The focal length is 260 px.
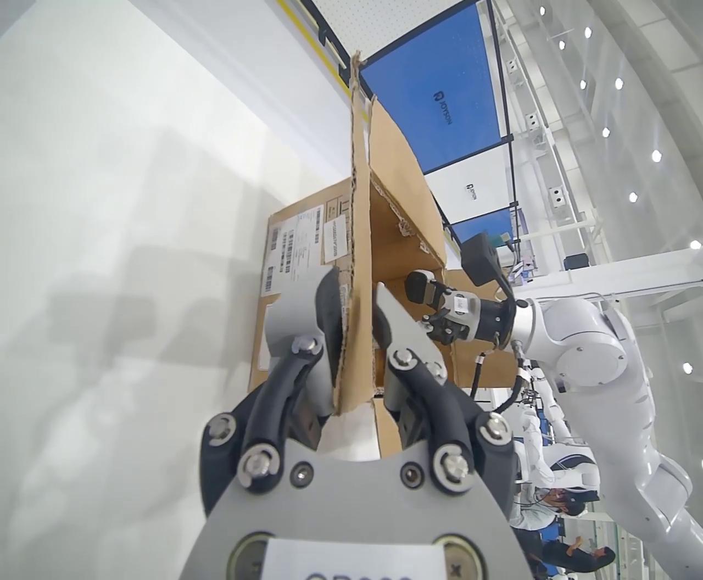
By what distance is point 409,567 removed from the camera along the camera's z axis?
0.04 m

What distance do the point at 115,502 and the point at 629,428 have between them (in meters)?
0.53

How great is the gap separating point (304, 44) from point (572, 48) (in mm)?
6746

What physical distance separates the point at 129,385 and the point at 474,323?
36.4 centimetres

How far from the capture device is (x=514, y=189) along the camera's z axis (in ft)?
10.80

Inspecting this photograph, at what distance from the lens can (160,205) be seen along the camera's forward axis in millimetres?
247

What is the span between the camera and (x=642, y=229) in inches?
176.22

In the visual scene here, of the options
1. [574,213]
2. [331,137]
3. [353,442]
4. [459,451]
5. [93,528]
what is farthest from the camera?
[574,213]

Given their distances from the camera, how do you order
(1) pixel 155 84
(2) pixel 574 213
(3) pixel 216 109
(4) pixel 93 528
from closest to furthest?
(4) pixel 93 528
(1) pixel 155 84
(3) pixel 216 109
(2) pixel 574 213

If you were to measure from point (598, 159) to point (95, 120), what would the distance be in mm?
7558

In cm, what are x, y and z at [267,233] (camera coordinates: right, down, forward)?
(-12.2, -7.7, 35.4)

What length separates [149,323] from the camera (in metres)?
0.23

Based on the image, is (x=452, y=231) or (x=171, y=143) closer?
(x=171, y=143)

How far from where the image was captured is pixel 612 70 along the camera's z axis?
4204mm

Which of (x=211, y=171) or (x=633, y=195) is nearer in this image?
(x=211, y=171)

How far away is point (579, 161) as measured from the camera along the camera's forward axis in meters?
5.19

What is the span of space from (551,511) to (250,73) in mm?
3211

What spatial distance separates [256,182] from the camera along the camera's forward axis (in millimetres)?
354

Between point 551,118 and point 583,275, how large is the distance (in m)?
3.52

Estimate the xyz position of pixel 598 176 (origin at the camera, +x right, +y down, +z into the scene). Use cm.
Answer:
(492.1, -233.0, 503.0)

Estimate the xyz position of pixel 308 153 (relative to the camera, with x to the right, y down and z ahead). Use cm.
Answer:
(-28.1, -79.1, 149.5)

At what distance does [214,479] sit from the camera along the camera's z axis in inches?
2.46

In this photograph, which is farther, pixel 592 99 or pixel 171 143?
pixel 592 99
